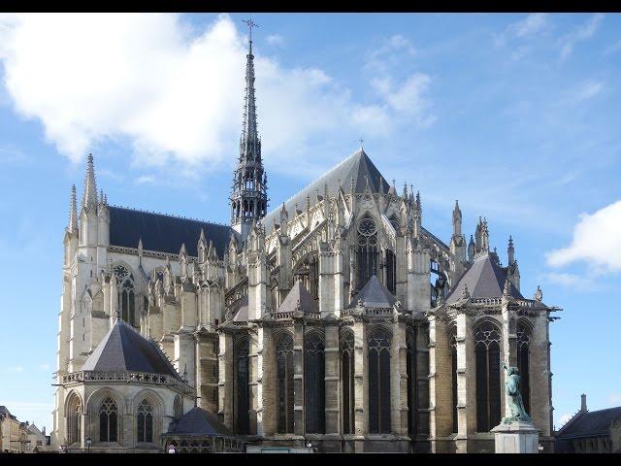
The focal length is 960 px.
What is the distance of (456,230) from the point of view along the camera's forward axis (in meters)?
52.4

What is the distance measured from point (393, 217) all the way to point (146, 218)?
2680 cm

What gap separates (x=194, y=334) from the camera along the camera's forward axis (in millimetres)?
51812

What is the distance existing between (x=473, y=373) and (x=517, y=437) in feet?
20.5

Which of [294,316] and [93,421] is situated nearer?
[93,421]

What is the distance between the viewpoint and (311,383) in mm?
47531

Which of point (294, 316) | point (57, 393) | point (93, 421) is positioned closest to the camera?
point (93, 421)

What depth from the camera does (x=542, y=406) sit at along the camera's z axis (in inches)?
1763

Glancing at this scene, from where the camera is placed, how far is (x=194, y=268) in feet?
184

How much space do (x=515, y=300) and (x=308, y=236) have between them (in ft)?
43.3

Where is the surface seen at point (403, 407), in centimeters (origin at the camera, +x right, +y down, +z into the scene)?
(443, 832, 4600)

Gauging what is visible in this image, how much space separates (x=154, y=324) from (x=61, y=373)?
12.7m

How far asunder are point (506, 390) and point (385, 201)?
16905mm

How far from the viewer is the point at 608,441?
51188 mm

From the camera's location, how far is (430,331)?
4725 cm

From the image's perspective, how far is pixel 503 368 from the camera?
44.4 meters

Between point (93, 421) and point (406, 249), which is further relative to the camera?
point (406, 249)

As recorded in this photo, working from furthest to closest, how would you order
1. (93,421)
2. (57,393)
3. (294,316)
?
1. (57,393)
2. (294,316)
3. (93,421)

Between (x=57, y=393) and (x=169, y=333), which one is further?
(x=57, y=393)

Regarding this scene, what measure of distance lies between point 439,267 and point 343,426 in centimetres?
1111

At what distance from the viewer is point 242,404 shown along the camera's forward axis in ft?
163

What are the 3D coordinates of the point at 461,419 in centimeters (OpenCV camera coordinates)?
(695, 861, 4438)

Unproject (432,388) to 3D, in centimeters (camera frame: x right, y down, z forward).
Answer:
(586, 749, 4634)
